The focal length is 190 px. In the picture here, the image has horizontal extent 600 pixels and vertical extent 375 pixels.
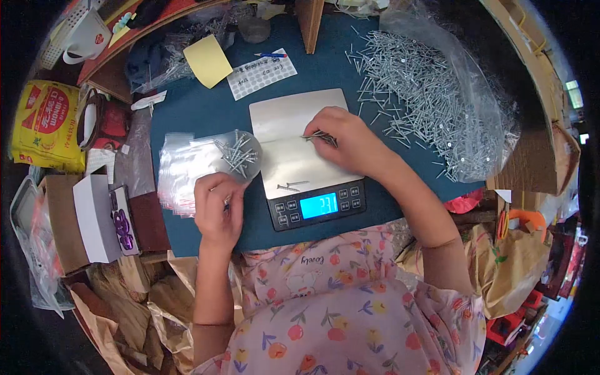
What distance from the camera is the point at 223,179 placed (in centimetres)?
21.7

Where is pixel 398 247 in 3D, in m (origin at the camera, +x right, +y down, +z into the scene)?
(0.495, 0.305, 0.840)

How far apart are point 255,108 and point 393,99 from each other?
0.890 ft

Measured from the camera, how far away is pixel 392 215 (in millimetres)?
334

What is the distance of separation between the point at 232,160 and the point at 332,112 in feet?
0.487

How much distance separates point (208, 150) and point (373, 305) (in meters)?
0.363

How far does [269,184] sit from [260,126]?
94 mm

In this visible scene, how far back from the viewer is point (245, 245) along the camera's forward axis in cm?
32.4

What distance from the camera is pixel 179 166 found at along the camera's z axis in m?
0.310

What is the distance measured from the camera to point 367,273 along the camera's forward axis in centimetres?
30.7

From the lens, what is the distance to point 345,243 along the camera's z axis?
35.6cm

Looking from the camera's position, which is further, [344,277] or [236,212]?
[344,277]

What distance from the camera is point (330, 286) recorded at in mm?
287

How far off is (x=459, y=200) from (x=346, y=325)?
60.4 centimetres

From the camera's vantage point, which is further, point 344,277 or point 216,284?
point 344,277

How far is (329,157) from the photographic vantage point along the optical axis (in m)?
0.269

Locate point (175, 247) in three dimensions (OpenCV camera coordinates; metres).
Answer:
(-0.247, 0.120, 0.307)

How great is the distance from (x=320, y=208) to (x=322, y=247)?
87mm

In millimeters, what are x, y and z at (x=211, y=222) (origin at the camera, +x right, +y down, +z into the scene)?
(-100, 41, 199)

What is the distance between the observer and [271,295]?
0.982 ft
